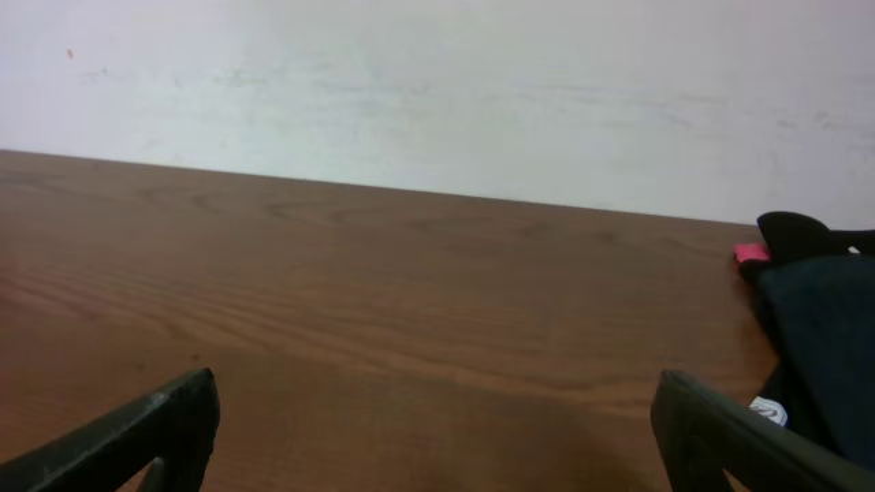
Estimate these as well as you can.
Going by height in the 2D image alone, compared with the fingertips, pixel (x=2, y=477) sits lower.
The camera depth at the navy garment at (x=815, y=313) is 14 inches.
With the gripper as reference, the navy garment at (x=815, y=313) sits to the right.
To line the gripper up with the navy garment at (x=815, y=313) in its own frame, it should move 13 inches to the right and 5 inches down.
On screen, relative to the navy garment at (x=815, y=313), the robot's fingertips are lower.
